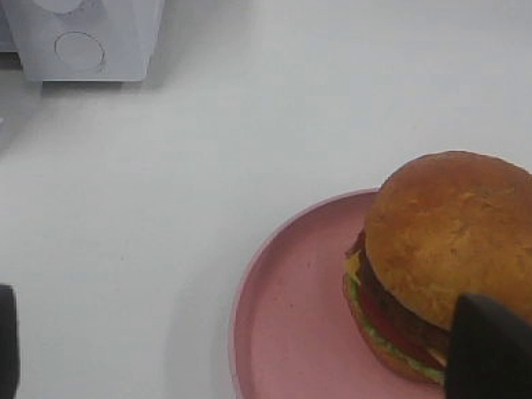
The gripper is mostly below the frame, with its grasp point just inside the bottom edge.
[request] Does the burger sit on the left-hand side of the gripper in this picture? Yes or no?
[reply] No
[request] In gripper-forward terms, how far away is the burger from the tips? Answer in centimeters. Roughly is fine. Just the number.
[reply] 17
